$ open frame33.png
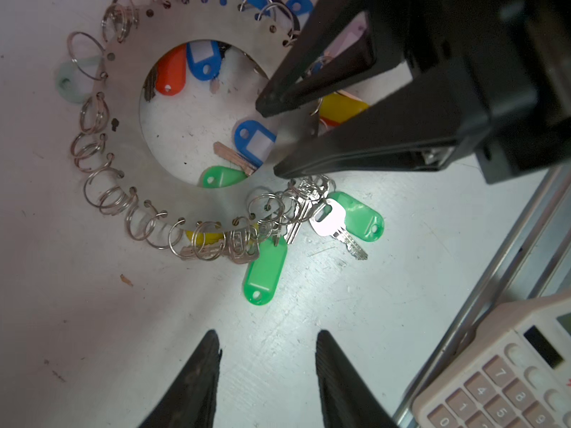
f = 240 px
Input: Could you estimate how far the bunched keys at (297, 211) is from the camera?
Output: approximately 17.2 centimeters
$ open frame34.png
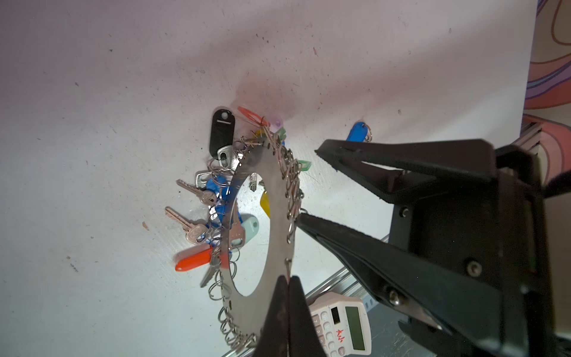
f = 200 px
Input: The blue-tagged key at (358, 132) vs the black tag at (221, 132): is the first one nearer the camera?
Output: nope
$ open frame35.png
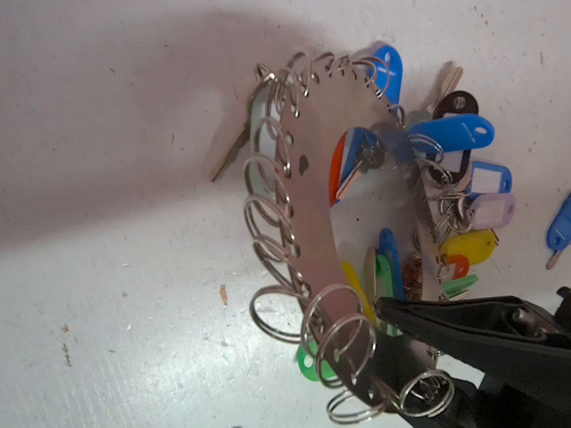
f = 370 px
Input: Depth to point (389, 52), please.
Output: approximately 19.5 centimeters
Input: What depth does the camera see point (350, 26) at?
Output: approximately 19.0 centimeters
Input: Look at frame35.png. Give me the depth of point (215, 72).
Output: approximately 17.4 centimeters
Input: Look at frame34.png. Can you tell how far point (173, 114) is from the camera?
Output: approximately 18.5 centimeters
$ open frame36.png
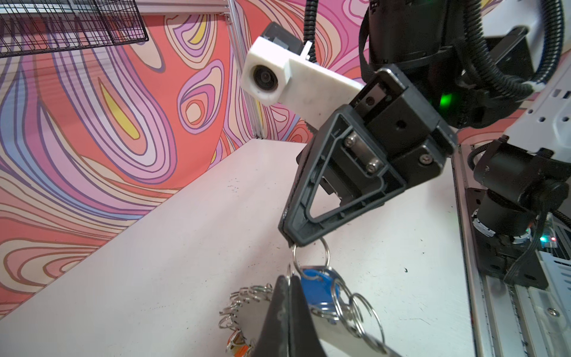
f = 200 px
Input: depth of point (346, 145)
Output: approximately 13.2 centimeters
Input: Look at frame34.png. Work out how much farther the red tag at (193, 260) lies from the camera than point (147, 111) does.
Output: approximately 4.9 centimeters
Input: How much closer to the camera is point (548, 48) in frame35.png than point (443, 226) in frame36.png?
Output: 13.8 centimeters
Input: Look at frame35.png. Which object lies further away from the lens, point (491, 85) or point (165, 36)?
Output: point (491, 85)
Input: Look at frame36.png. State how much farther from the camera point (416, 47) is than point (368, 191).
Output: approximately 2.3 centimeters
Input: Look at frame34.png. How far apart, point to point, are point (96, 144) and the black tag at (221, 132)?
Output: approximately 10.3 centimeters
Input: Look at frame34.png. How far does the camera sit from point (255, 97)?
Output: approximately 20.8 centimeters
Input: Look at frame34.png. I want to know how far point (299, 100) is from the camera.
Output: approximately 22.6 centimeters
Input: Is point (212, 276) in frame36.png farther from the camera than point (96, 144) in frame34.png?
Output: yep
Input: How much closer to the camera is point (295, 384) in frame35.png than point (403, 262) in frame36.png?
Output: 12.7 centimeters
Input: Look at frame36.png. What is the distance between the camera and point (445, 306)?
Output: approximately 27.5 centimeters
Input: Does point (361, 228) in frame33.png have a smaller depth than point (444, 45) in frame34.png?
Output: yep
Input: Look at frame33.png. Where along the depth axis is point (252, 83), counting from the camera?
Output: approximately 16.3 centimeters
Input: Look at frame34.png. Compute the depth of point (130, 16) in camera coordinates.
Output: approximately 15.7 centimeters
